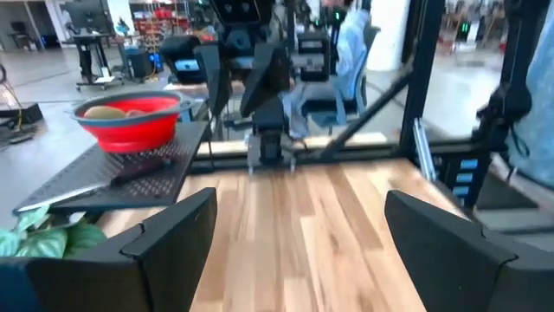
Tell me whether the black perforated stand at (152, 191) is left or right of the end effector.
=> left
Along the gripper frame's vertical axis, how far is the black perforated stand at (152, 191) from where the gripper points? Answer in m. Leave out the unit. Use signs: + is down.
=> 0.128
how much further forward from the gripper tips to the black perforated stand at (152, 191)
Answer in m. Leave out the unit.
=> 0.269
